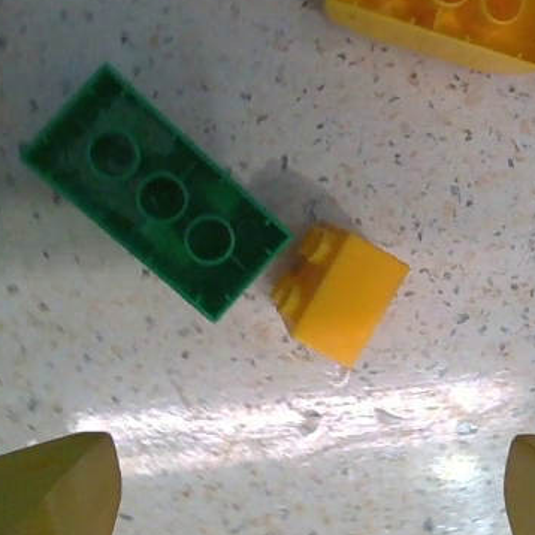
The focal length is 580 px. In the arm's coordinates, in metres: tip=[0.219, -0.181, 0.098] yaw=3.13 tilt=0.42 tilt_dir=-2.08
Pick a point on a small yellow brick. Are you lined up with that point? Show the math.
Small yellow brick: pixel (339, 290)
Going straight down, the gripper lands at: (252, 334)
Error right in the picture ≈ 0.019 m
Error up in the picture ≈ 0.019 m
Picture right, in the arm's axes = (cos(yaw), sin(yaw)) = (cos(3.13), sin(3.13)) = (-1.000, 0.012)
Picture up, in the arm's axes = (-sin(yaw), cos(yaw)) = (-0.012, -1.000)
Move = error right * picture right + error up * picture up = 0.019 * (-1.000, 0.012) + 0.019 * (-0.012, -1.000) = (-0.019, -0.019) m
Goal = tip + move = (0.219, -0.181) + (-0.019, -0.019) = (0.200, -0.200) m
Length of the move = sqrt((-0.019)^2 + (-0.019)^2) = 0.027 m
Lined up (within 0.02 m)? 0.027 >= 0.02, so no
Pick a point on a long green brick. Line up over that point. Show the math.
Long green brick: pixel (157, 190)
Going straight down, the gripper lands at: (252, 334)
Error right in the picture ≈ -0.027 m
Error up in the picture ≈ 0.045 m
Picture right, in the arm's axes = (cos(yaw), sin(yaw)) = (cos(3.13), sin(3.13)) = (-1.000, 0.012)
Picture up, in the arm's axes = (-sin(yaw), cos(yaw)) = (-0.012, -1.000)
Move = error right * picture right + error up * picture up = -0.027 * (-1.000, 0.012) + 0.045 * (-0.012, -1.000) = (0.026, -0.045) m
Goal = tip + move = (0.219, -0.181) + (0.026, -0.045) = (0.245, -0.226) m
Length of the move = sqrt(0.026^2 + (-0.045)^2) = 0.052 m
Lined up before moving (within 0.02 m)? 0.052 >= 0.02, so no
